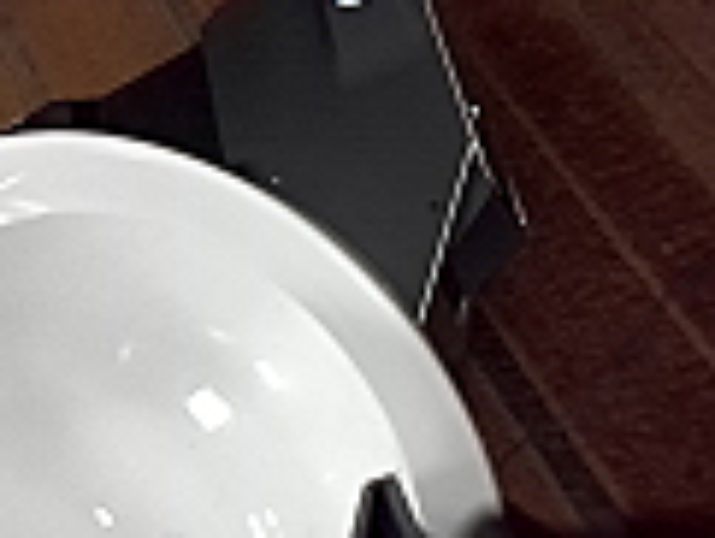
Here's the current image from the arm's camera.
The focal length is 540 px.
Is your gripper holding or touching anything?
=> Can't tell for sure; only a dark tip shows, over the white bowl
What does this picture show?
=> It shows part of a shiny white bowl-like object close to the camera, with a dark grey angular object and reddish-brown wood-like surfaces behind it.
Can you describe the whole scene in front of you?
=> A glossy white, rounded object like a bowl fills the lower left, with bright reflections on its inside. Beyond it is a dark grey angular object with thin light edges, surrounded by brown and dark reddish surfaces that look like wood. A dark tip, probably part of the gripper, pokes in at the bottom.
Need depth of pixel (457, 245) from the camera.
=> 16.9 in
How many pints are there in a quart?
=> Two pints
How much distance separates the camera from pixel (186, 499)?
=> 6.7 in
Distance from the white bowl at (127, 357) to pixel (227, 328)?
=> 1.4 in
